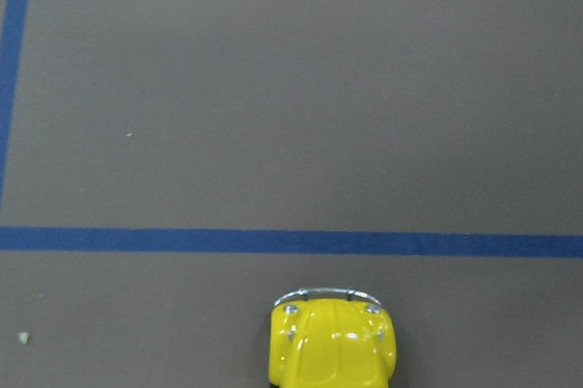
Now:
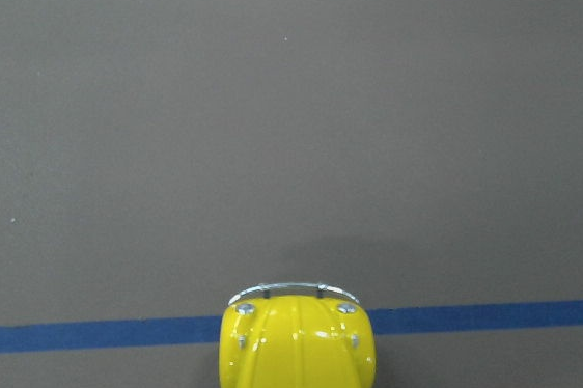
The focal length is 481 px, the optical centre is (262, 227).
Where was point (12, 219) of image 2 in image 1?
[129, 134]
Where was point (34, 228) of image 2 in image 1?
[149, 144]
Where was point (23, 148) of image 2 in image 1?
[136, 68]
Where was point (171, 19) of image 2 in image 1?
out of view
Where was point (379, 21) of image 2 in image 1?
out of view
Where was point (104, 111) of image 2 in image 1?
[209, 36]
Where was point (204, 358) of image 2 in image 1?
[297, 267]
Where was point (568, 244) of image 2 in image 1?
out of view
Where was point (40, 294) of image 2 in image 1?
[157, 202]
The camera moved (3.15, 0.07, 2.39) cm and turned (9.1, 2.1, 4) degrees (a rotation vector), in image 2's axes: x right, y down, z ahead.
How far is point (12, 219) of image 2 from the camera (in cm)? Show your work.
Same point in image 1: (129, 134)
Lens distortion: small
With the camera's turn undone = (129, 134) rotated by (-9.1, -2.1, -4) degrees = (109, 221)
Disparity in x = 109 − 12 = 97 px
Pixels from centre = 109 − 262 = -153 px
Depth = (focal length × move right − pixels from centre × move ahead) / disparity = (481 × 3.15 − (-153) × 2.39) / 97 = (1515.15 − (-365.67)) / 97 = 1880.82 / 97 = 19.4 cm
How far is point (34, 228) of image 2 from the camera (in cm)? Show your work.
Same point in image 1: (149, 144)
Lens distortion: small
With the camera's turn undone = (149, 144) rotated by (-9.1, -2.1, -4) degrees = (129, 229)
Disparity in x = 129 − 34 = 95 px
Pixels from centre = 129 − 262 = -133 px
Depth = (focal length × move right − pixels from centre × move ahead) / disparity = (481 × 3.15 − (-133) × 2.39) / 95 = (1515.15 − (-317.87)) / 95 = 1833.02 / 95 = 19.3 cm
